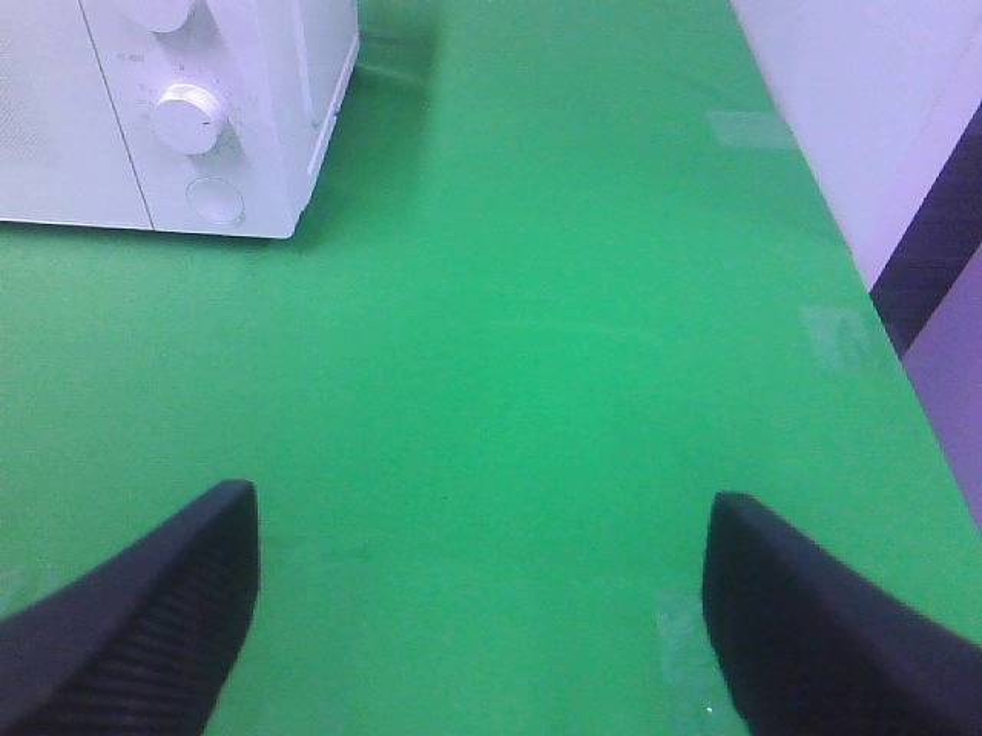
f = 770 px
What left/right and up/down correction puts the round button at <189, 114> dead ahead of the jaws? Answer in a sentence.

You'd go 160 mm to the left and 37 mm up.

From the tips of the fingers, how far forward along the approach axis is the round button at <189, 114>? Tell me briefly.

347 mm ahead.

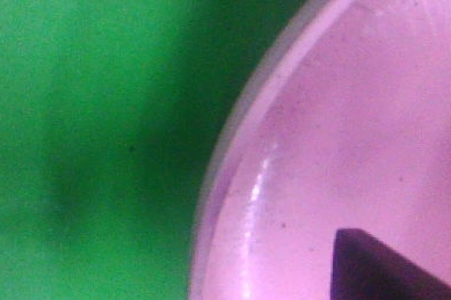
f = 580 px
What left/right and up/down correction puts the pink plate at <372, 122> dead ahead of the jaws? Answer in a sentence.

You'd go 55 mm to the right and 23 mm up.

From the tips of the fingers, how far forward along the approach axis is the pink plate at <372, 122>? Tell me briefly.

29 mm ahead.

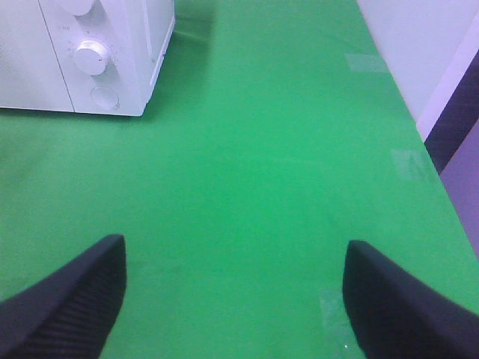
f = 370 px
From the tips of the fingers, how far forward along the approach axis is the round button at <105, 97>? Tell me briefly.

389 mm ahead.

